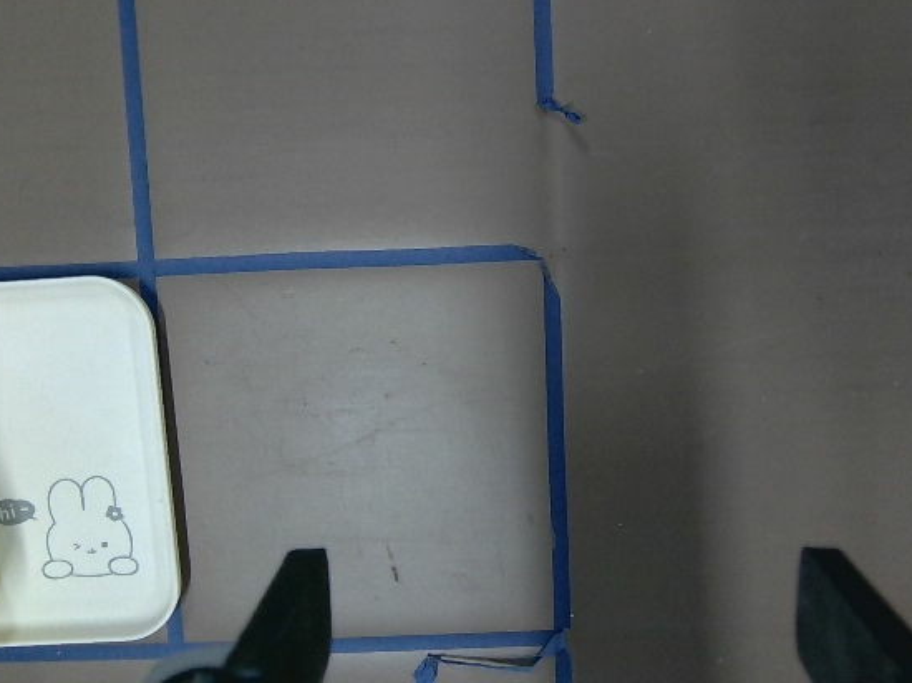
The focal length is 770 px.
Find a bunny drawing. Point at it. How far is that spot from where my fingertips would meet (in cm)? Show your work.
Where the fingertips would meet: pixel (571, 564), depth ≈ 16.0 cm
Bunny drawing: pixel (88, 537), depth ≈ 46.9 cm
Forward = object depth - fingertip depth = 46.9 - 16.0 = 30.9 cm
Right of the fingertips ≈ -27.1 cm
Down from the fingertips ≈ 9.5 cm
Total distance = √(forward² + right² + down²) = √(30.9² + (-27.1)² + 9.5²) = 42.2 cm
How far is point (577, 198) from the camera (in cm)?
45.2
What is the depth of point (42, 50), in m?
0.445
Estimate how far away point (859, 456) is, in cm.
46.5
